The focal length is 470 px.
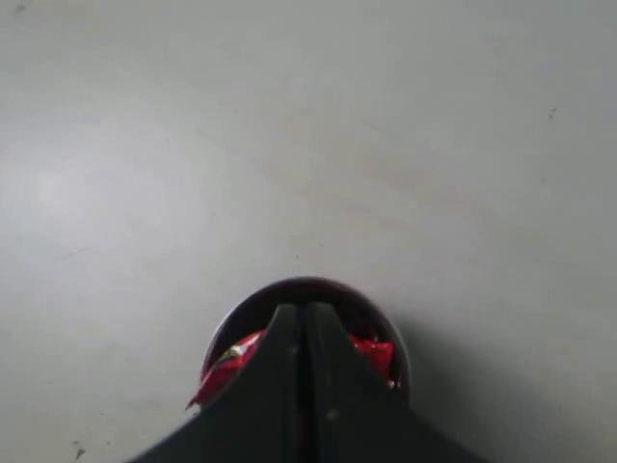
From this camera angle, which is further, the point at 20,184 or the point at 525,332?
the point at 20,184

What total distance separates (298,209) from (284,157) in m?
0.030

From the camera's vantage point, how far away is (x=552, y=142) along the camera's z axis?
0.235 meters

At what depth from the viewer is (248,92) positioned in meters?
0.269

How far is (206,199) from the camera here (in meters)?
0.254

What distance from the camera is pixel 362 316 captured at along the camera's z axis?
0.157 metres

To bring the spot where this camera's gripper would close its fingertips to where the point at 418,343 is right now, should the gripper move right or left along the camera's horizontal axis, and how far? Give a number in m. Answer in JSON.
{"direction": "right", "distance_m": 0.052}

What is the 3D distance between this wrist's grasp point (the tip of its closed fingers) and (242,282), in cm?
12.3

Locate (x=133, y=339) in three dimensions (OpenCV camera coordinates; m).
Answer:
(-0.087, 0.064, 0.239)

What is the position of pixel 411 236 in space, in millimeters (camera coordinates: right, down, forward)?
(51, 13, 232)

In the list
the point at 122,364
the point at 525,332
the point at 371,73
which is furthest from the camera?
the point at 371,73

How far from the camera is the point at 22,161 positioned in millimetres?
279

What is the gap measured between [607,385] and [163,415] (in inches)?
7.78

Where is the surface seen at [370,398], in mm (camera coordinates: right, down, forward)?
(10, 29, 75)

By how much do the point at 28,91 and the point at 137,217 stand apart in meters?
0.115

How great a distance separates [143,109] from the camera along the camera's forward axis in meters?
0.277

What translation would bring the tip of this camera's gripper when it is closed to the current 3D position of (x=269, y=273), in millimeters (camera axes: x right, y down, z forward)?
(-18, -1, 118)

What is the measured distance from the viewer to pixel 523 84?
0.806ft

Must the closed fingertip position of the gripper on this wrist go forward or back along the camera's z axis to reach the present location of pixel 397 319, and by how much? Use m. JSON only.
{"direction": "forward", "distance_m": 0.102}

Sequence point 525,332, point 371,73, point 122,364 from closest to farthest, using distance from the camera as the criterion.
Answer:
point 525,332 < point 122,364 < point 371,73

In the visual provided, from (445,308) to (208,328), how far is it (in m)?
0.114

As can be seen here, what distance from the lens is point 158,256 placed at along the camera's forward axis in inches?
9.81

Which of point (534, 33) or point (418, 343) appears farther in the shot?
point (534, 33)

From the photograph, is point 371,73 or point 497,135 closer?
point 497,135

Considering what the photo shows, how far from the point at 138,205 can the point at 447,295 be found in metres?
0.167

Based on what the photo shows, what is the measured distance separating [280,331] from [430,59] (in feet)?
0.671

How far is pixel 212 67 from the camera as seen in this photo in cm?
27.8
